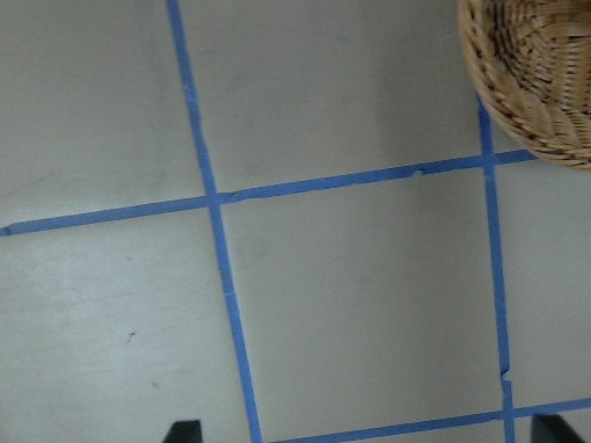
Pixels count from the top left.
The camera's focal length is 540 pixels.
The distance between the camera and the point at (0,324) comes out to nineteen inches.
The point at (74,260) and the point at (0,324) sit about four inches from each other.
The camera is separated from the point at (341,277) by nineteen inches.
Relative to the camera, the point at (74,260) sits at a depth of nineteen inches.
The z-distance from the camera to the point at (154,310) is nineteen inches.
